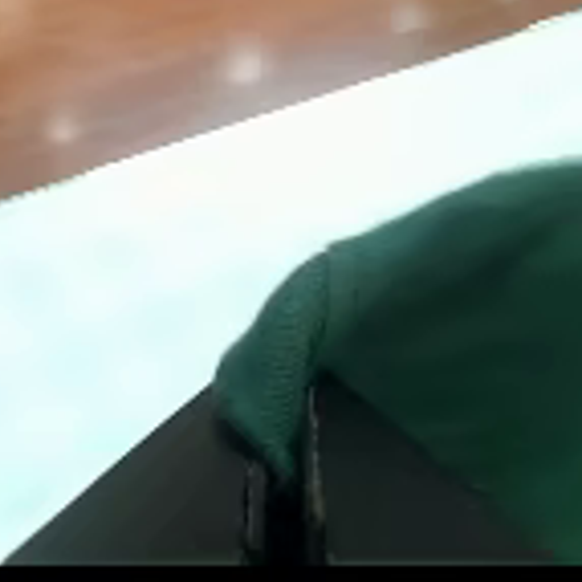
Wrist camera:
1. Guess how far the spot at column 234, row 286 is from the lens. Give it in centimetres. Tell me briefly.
77cm.
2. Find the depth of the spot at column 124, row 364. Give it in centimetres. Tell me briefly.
72cm, roughly.
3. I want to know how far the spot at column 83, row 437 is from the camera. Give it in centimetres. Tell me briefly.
That's 69cm.
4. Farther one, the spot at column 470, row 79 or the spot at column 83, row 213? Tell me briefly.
The spot at column 470, row 79 is deeper.
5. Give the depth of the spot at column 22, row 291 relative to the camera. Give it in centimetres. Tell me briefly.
Approximately 74cm.
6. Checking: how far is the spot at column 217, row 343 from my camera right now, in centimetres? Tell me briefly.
74cm, roughly.
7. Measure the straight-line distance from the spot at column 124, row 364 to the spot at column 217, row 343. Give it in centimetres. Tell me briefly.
It's about 7cm.
